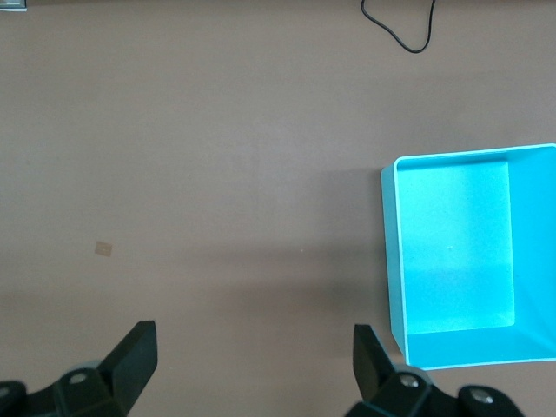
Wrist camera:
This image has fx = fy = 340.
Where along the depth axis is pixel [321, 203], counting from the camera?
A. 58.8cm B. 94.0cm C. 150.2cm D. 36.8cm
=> A
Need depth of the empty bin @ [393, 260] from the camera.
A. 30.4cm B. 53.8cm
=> B
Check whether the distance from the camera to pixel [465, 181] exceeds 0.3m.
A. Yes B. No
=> A
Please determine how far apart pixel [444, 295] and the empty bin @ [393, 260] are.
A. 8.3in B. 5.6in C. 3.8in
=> B
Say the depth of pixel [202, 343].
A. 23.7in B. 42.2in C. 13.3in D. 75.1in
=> A
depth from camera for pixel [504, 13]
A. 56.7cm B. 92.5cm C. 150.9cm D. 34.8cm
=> A
